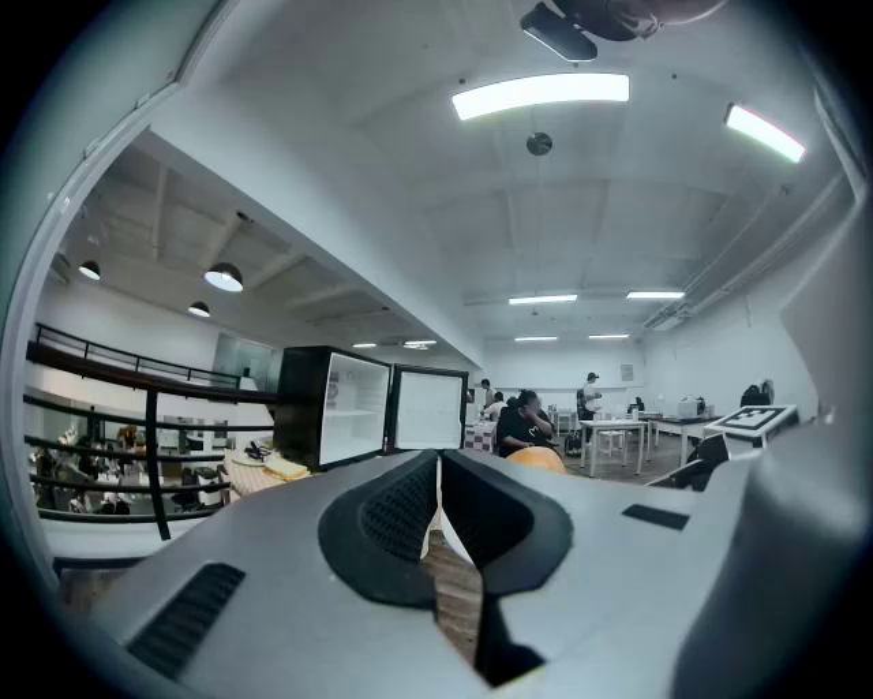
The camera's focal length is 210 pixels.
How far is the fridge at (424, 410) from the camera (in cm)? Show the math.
Physical size ≈ 41.2 cm
Edge pixels: (388, 408), (464, 414)
Size in pixels = √((464 - 388)² + (414 - 408)²) = 76 px
Distance = focal length · physical size / size in pixels = 210 · 41.2 / 76 = 113.8 cm
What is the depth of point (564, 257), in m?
3.362
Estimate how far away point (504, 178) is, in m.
2.169
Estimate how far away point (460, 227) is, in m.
3.049
